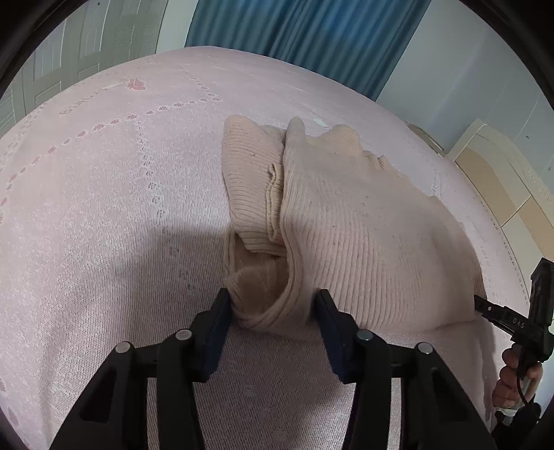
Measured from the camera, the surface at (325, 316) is 9.2 centimetres away.
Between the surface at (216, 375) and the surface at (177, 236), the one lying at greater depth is the surface at (177, 236).
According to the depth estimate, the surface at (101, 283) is 9.6 centimetres from the camera.
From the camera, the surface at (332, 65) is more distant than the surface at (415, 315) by 126.0 centimetres.
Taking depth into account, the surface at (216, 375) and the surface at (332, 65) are 218.2 centimetres apart.
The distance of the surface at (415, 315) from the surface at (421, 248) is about 8.3 centimetres.
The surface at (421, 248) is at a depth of 18.1 centimetres.
